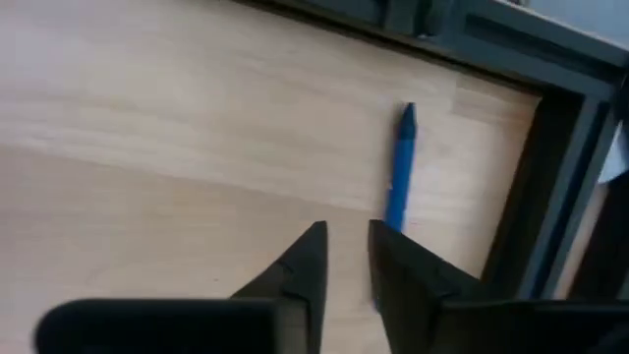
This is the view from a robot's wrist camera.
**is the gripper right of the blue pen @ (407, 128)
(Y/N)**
N

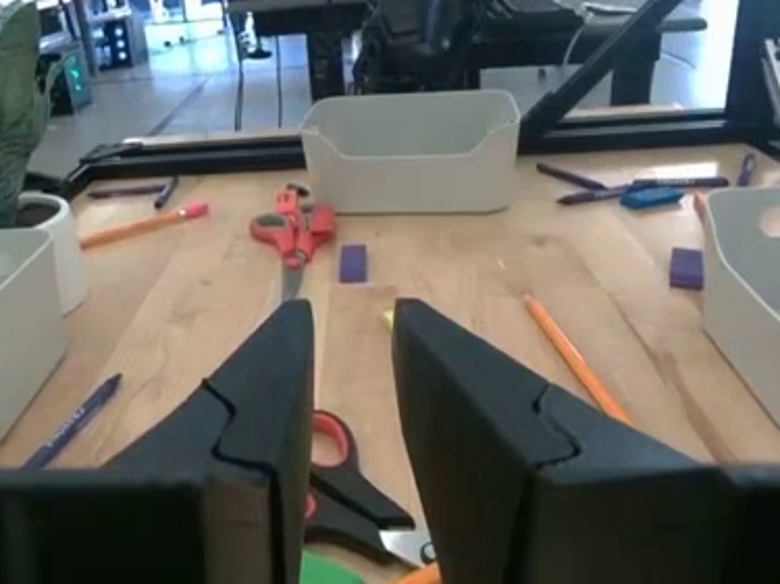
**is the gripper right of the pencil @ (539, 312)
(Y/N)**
N

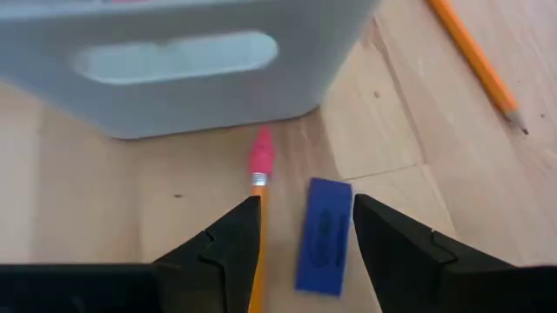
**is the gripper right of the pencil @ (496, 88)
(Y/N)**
N

